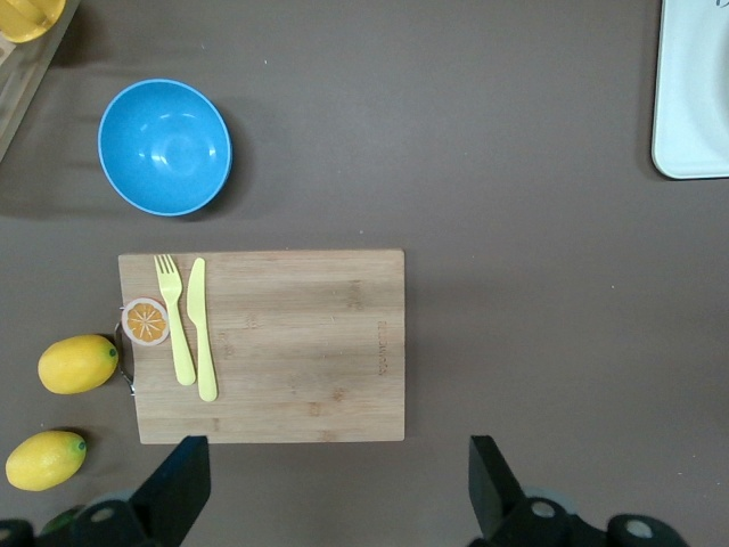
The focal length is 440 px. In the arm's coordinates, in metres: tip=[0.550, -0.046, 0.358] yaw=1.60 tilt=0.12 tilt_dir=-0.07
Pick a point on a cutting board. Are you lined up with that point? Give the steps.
Cutting board: pixel (308, 324)
Where the gripper would land: (362, 270)
Error right in the image ≈ -0.065 m
Error up in the image ≈ -0.063 m
Image right, in the arm's axes = (cos(yaw), sin(yaw)) = (cos(1.60), sin(1.60)) = (-0.029, 1.000)
Image up, in the arm's axes = (-sin(yaw), cos(yaw)) = (-1.000, -0.029)
Move = error right × image right + error up × image up = -0.065 × (-0.029, 1.000) + (-0.063) × (-1.000, -0.029) = (0.065, -0.063) m
New position = tip + move = (0.550, -0.046) + (0.065, -0.063) = (0.615, -0.109) m
Length of the move = √(0.065² + (-0.063)²) = 0.091 m
Lined up (within 0.02 m)? 0.091 ≥ 0.02, so no
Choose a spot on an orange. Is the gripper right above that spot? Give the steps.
Orange: pixel (145, 321)
Where the gripper would land: (362, 270)
Error right in the image ≈ -0.256 m
Error up in the image ≈ -0.056 m
Image right, in the arm's axes = (cos(yaw), sin(yaw)) = (cos(1.60), sin(1.60)) = (-0.029, 1.000)
Image up, in the arm's axes = (-sin(yaw), cos(yaw)) = (-1.000, -0.029)
Move = error right × image right + error up × image up = -0.256 × (-0.029, 1.000) + (-0.056) × (-1.000, -0.029) = (0.063, -0.254) m
New position = tip + move = (0.550, -0.046) + (0.063, -0.254) = (0.613, -0.300) m
Length of the move = √(0.063² + (-0.254)²) = 0.262 m
Lined up (within 0.02 m)? 0.262 ≥ 0.02, so no
